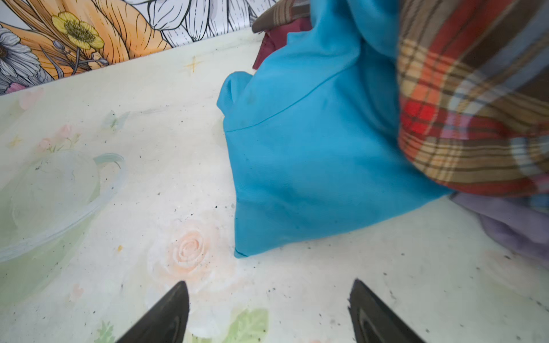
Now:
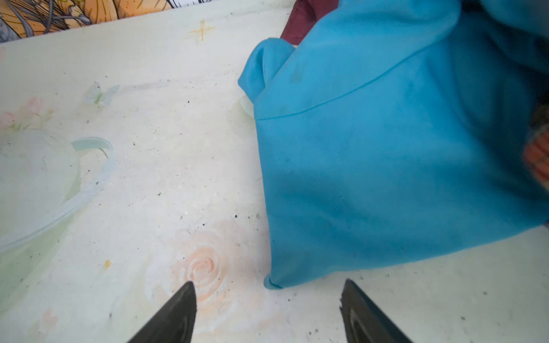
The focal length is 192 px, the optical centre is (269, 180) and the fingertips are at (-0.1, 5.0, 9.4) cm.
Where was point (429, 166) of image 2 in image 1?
[349, 158]
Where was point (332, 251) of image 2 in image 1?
[284, 227]
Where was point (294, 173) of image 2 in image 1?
[252, 169]
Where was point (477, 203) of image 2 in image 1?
[388, 183]
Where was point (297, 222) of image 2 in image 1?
[259, 207]
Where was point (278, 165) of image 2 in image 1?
[242, 164]
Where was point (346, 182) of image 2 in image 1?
[289, 173]
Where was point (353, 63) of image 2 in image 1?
[288, 87]
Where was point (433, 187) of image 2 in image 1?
[354, 173]
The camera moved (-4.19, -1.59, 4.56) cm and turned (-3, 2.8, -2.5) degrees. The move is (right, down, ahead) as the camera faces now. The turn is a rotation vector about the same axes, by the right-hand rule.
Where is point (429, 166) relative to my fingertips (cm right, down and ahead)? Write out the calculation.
Same point in image 1: (349, 158)
Lens distortion: small
Without the rotation = (349, 158) rotated by (3, -2.8, 2.5) degrees = (340, 152)
Parallax in x = 340 − 429 = -89 px
Pixels from centre = 340 − 269 = 71 px
Depth = (focal length × move right − pixels from centre × move ahead) ÷ parallax = (192 × (-4.19) − 71 × 4.56) ÷ (-89) = (-804.48 − 323.76) ÷ (-89) = -1128.24 ÷ (-89) = 12.7 cm
Right of the camera = (x − centre x) × depth ÷ focal length = (429 − 269) × 12.7 ÷ 192 = 10.6 cm
Down from the camera = (y − centre y) × depth ÷ focal length = (166 − 180) × 12.7 ÷ 192 = -0.9 cm
From the fingertips = (right, down, depth) − fingertips = (10.6, -0.9, 12.7) − (-0.1, 5.0, 9.4) = (10.7, -5.9, 3.3) cm
Is that point where the fingertips would close? no
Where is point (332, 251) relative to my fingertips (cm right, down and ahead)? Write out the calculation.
Same point in image 1: (284, 227)
Lens distortion: small
Without the rotation = (284, 227) rotated by (3, -2.8, 2.5) degrees = (273, 217)
Parallax in x = 273 − 332 = -59 px
Pixels from centre = 273 − 269 = 4 px
Depth = (focal length × move right − pixels from centre × move ahead) ÷ parallax = (192 × (-4.19) − 4 × 4.56) ÷ (-59) = (-804.48 − 18.24) ÷ (-59) = -822.72 ÷ (-59) = 13.9 cm
Right of the camera ≈ 4.6 cm
Down from the camera ≈ 4.8 cm
From the fingertips = (right, down, depth) − fingertips = (4.6, 4.8, 13.9) − (-0.1, 5.0, 9.4) = (4.7, -0.2, 4.5) cm
Is that point where the fingertips would close? no
